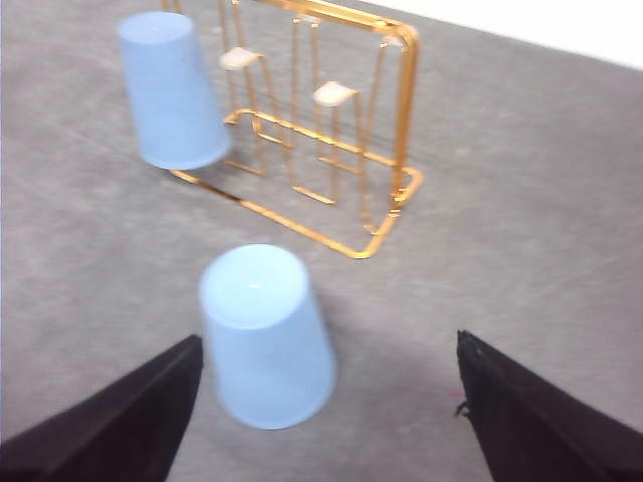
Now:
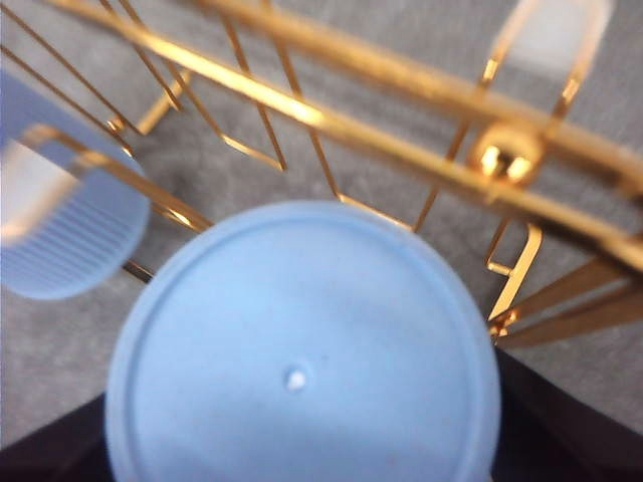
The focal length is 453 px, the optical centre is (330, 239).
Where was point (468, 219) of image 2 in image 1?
[387, 172]
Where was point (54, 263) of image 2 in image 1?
[195, 141]
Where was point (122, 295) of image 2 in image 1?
[199, 197]
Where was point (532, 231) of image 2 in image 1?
[417, 176]
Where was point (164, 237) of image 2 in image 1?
[225, 174]
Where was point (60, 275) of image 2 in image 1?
[193, 151]
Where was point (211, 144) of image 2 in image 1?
[254, 140]
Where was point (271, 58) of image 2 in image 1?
[288, 111]
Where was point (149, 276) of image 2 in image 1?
[216, 189]
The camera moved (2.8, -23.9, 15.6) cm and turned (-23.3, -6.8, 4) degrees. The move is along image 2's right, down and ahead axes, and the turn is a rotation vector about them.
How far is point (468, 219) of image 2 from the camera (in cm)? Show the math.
In image 1: (387, 172)
Lens distortion: small
With the camera's turn undone = (387, 172) rotated by (23.3, 6.8, -4) degrees = (445, -53)
Shift in y = -53 − 219 = -272 px
Pixels from centre = -53 − 239 = -292 px
Depth = (focal length × move down − pixels from centre × move ahead) ÷ shift = (453 × (-23.9) − (-292) × 15.6) ÷ (-272) = (-10826.7 − (-4555.2)) ÷ (-272) = -6271.5 ÷ (-272) = 23.1 cm
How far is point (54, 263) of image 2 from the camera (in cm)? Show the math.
In image 1: (195, 141)
Lens distortion: small
With the camera's turn undone = (195, 141) rotated by (23.3, 6.8, -4) degrees = (218, -66)
Shift in y = -66 − 263 = -329 px
Pixels from centre = -66 − 239 = -305 px
Depth = (focal length × move down − pixels from centre × move ahead) ÷ shift = (453 × (-23.9) − (-305) × 15.6) ÷ (-329) = (-10826.7 − (-4758)) ÷ (-329) = -6068.7 ÷ (-329) = 18.4 cm
